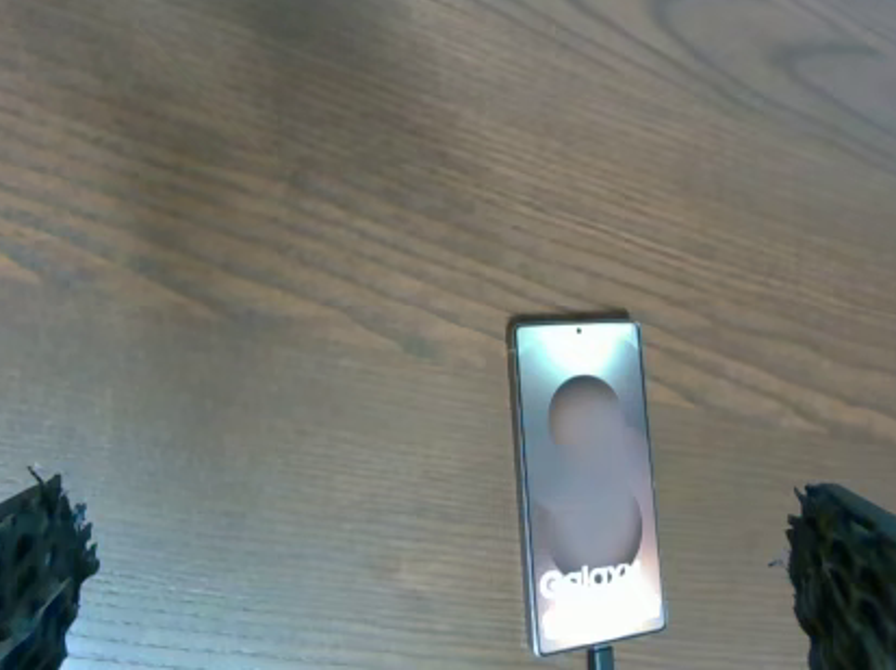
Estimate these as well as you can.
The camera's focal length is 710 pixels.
### What does the arm have to do, in the gripper's frame, to bring its fingertips to the phone at (x=593, y=573)? Answer in a sentence.
Move 8.6 cm right, 21.4 cm down and 18.1 cm forward.

